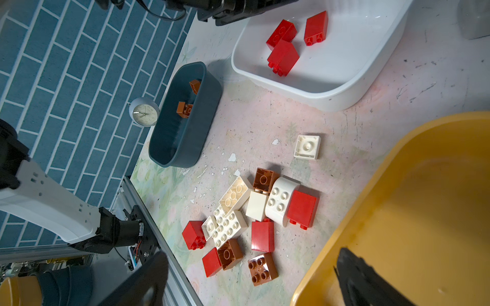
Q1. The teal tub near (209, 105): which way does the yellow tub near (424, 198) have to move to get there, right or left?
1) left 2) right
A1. 1

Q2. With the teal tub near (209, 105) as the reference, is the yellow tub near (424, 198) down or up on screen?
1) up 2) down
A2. 2

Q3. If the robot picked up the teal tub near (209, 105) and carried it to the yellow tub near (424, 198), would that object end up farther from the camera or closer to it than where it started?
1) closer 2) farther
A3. 1

